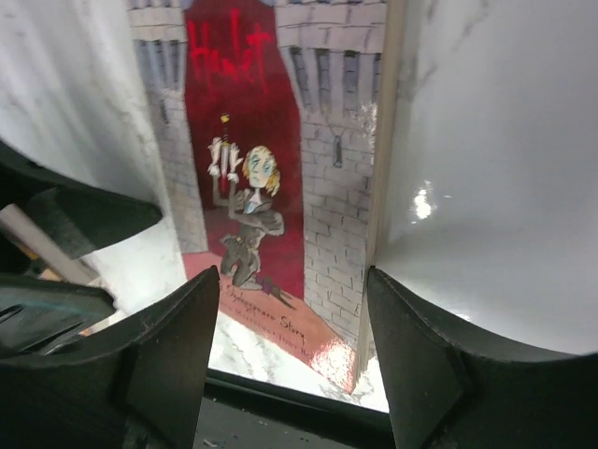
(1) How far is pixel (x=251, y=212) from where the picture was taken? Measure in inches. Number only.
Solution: 6.5
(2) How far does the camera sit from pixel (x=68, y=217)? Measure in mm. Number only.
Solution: 228
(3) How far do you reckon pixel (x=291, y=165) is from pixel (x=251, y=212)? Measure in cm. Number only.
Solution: 3.6
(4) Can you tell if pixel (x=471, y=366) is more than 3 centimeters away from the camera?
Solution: yes
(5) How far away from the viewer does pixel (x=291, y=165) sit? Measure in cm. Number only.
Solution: 14.1
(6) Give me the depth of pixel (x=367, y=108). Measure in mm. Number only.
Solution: 112
